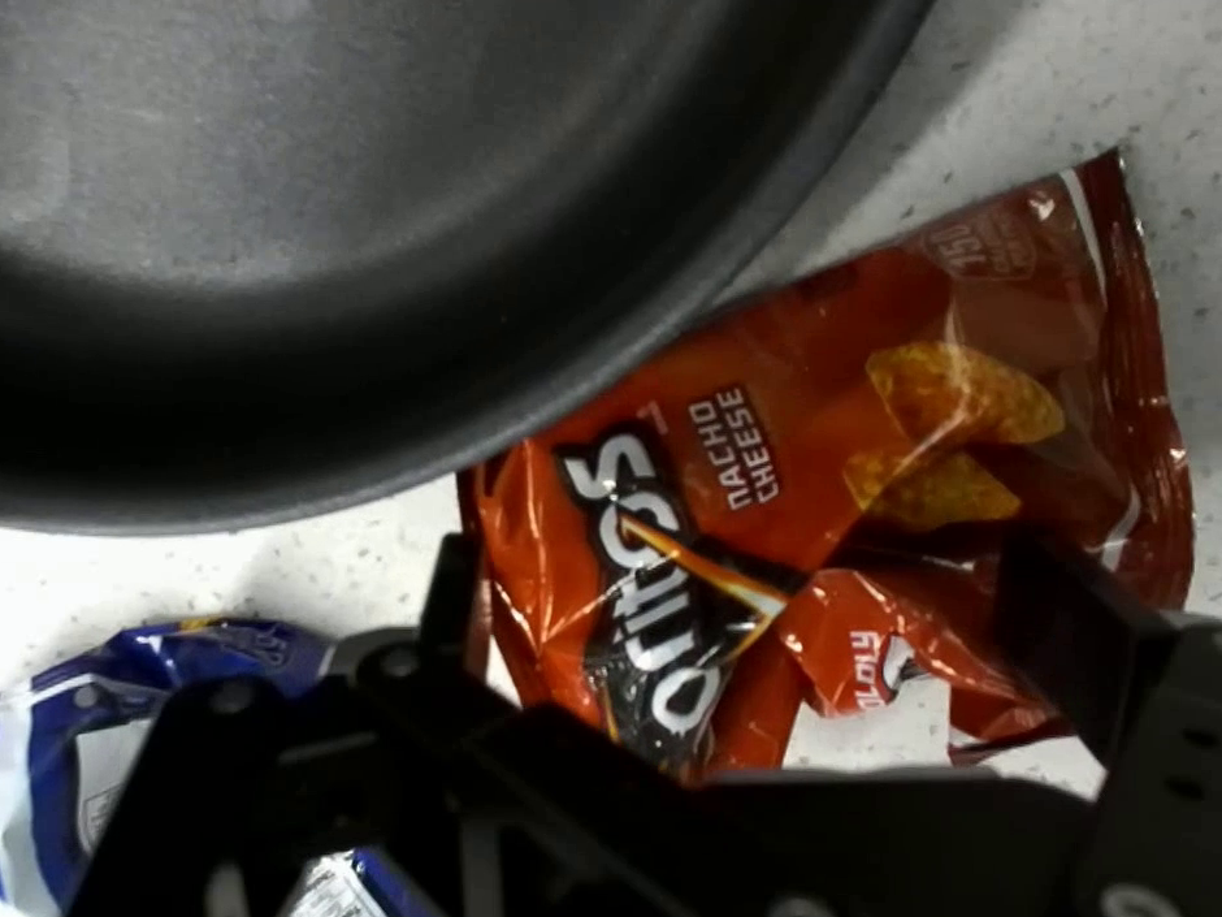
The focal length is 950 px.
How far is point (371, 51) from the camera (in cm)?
18.2
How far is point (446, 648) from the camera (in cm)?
11.8
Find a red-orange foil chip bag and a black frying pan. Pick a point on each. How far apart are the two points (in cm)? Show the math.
Red-orange foil chip bag: at (917, 405), depth ≈ 16.4 cm
Black frying pan: at (189, 262), depth ≈ 20.0 cm
Difference in the image plane ≈ 14.4 cm
Depth difference = 20.0 − 16.4 = 3.6 cm
Distance = √(difference in the image plane² + depth difference²) = √(14.4² + 3.6²) = 14.8 cm
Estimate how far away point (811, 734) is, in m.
0.25
